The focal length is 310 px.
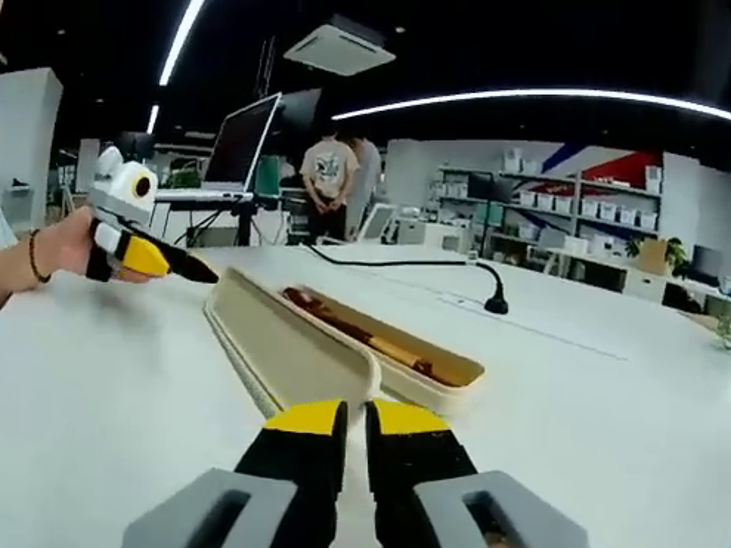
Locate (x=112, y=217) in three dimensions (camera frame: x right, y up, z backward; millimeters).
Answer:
(-259, 54, -239)

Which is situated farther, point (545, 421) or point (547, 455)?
point (545, 421)

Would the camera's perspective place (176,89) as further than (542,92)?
Yes

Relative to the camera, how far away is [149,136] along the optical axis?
292.6 centimetres

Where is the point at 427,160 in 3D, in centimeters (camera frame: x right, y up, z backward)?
(116.3, 210.2, -544.8)

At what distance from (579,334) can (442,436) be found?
0.39 metres

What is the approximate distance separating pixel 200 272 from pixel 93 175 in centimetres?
17.6

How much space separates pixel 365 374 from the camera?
0.14 meters

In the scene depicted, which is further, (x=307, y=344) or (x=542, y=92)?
(x=542, y=92)

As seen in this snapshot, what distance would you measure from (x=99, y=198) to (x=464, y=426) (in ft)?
1.27

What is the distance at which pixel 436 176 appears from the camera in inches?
210.98

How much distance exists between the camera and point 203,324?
268mm

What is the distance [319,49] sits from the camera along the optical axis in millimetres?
2595

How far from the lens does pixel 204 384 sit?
0.588 ft

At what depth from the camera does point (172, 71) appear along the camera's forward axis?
3058 millimetres

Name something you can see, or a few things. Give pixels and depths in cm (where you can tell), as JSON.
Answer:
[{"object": "case", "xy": [458, 381]}, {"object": "monitor", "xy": [244, 138], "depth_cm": 67.0}]

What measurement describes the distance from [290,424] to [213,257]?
53.6 centimetres

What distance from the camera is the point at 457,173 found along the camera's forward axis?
5090mm
